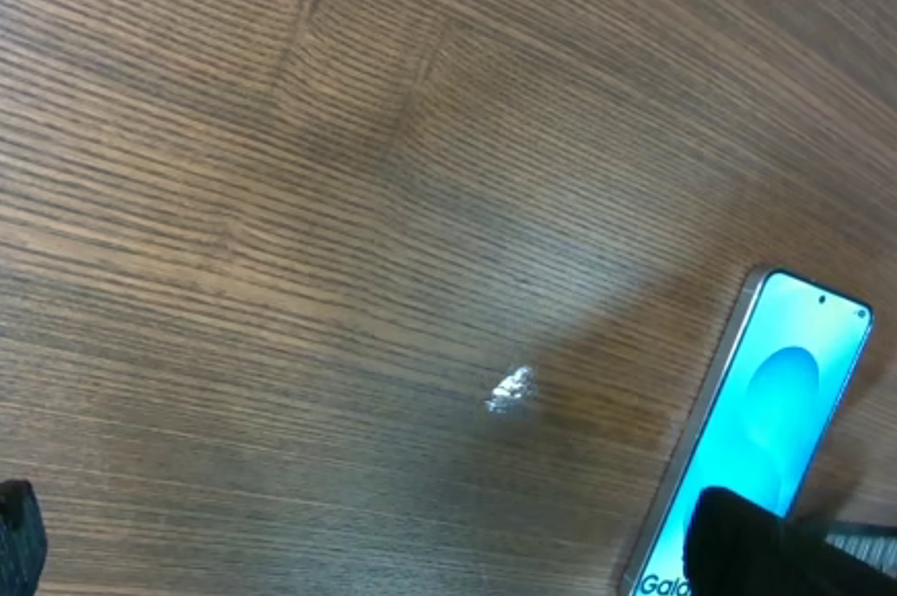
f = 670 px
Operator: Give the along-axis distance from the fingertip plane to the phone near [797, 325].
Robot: 153 mm ahead.
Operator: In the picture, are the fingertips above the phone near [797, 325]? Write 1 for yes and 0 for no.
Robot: 0.
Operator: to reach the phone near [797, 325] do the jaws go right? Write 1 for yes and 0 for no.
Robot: 1
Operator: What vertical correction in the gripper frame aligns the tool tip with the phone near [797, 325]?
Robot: The gripper should go 56 mm down.
